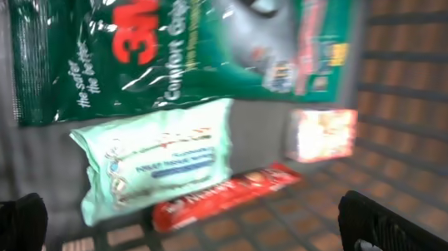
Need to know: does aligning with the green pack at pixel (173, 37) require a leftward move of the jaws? Yes.
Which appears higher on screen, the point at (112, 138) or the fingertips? The point at (112, 138).
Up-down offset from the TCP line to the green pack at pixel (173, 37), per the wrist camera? 34 millimetres up.
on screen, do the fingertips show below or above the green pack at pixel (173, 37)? Below.
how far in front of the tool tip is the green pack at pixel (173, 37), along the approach About 135 millimetres.
